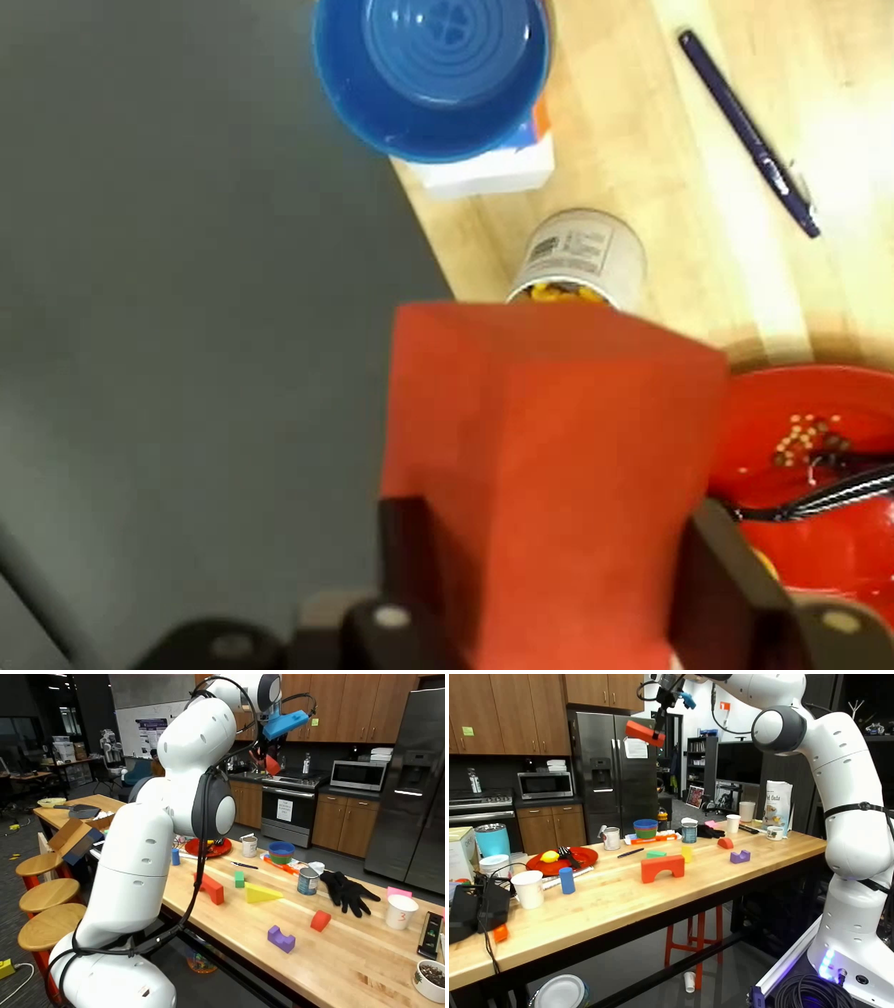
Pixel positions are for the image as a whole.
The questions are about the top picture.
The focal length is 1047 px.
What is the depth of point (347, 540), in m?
2.372
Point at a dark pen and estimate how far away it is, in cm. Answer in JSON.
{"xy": [750, 133], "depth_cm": 57.9}
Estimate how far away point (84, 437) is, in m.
2.440
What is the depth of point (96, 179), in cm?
199.3
